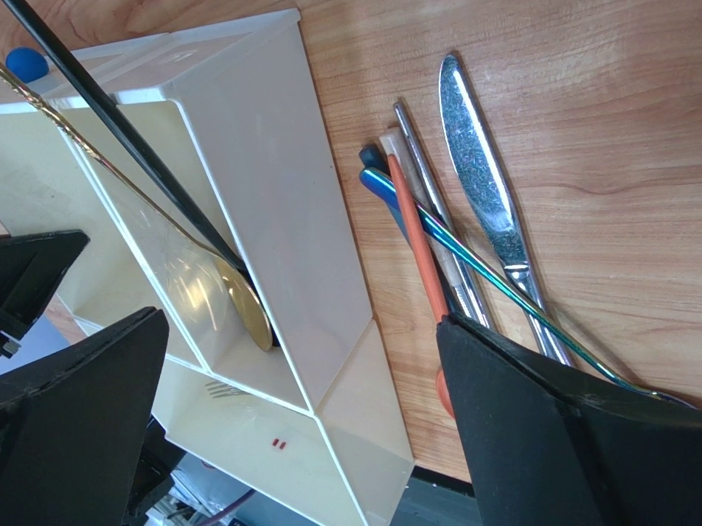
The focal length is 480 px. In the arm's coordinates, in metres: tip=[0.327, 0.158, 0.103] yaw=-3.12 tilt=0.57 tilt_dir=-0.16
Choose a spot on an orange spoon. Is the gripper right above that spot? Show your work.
Orange spoon: at (414, 244)
Where the gripper would land: (400, 188)
Error right in the picture ~ 0.010 m
Error up in the picture ~ -0.025 m
Picture right, in the arm's axes = (cos(yaw), sin(yaw)) = (cos(-3.12), sin(-3.12)) = (-1.000, -0.022)
Picture up, in the arm's axes = (-sin(yaw), cos(yaw)) = (0.022, -1.000)
Move = error right * picture right + error up * picture up = 0.010 * (-1.000, -0.022) + (-0.025) * (0.022, -1.000) = (-0.011, 0.025) m
Goal = tip + move = (0.327, 0.158) + (-0.011, 0.025) = (0.316, 0.183) m
Length of the move = sqrt((-0.011)**2 + 0.025**2) = 0.027 m
Lined up (within 0.02 m)? 0.027 >= 0.02, so no
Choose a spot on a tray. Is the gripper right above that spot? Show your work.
Tray: at (279, 162)
Where the gripper would land: (400, 188)
Error right in the picture ~ -0.043 m
Error up in the picture ~ 0.012 m
Picture right, in the arm's axes = (cos(yaw), sin(yaw)) = (cos(-3.12), sin(-3.12)) = (-1.000, -0.022)
Picture up, in the arm's axes = (-sin(yaw), cos(yaw)) = (0.022, -1.000)
Move = error right * picture right + error up * picture up = -0.043 * (-1.000, -0.022) + 0.012 * (0.022, -1.000) = (0.043, -0.011) m
Goal = tip + move = (0.327, 0.158) + (0.043, -0.011) = (0.370, 0.147) m
Length of the move = sqrt(0.043**2 + (-0.011)**2) = 0.044 m
Lined up (within 0.02 m)? 0.044 >= 0.02, so no
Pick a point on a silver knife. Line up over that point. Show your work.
Silver knife: at (487, 194)
Where the gripper would land: (400, 188)
Error right in the picture ~ 0.032 m
Error up in the picture ~ 0.003 m
Picture right, in the arm's axes = (cos(yaw), sin(yaw)) = (cos(-3.12), sin(-3.12)) = (-1.000, -0.022)
Picture up, in the arm's axes = (-sin(yaw), cos(yaw)) = (0.022, -1.000)
Move = error right * picture right + error up * picture up = 0.032 * (-1.000, -0.022) + 0.003 * (0.022, -1.000) = (-0.032, -0.004) m
Goal = tip + move = (0.327, 0.158) + (-0.032, -0.004) = (0.295, 0.154) m
Length of the move = sqrt((-0.032)**2 + (-0.004)**2) = 0.032 m
Lined up before the move (within 0.02 m)? 0.032 >= 0.02, so no
